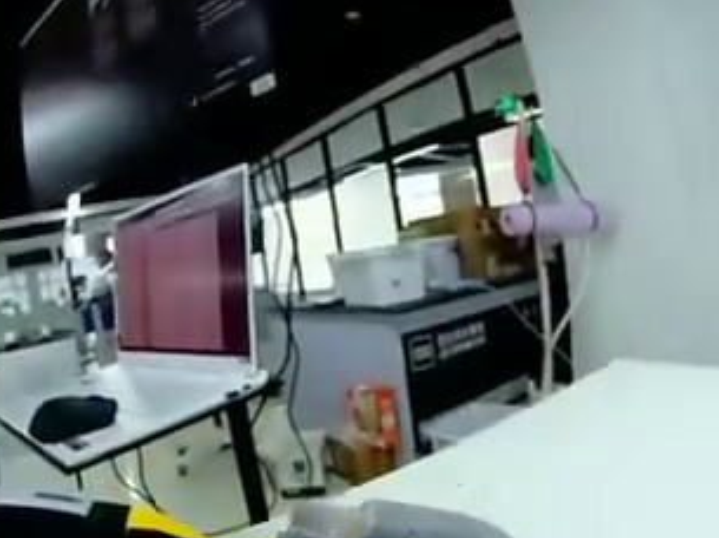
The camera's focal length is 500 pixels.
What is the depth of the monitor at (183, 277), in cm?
67.4
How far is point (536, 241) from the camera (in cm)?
203.2
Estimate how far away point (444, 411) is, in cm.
217.1
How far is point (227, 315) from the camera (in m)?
0.586
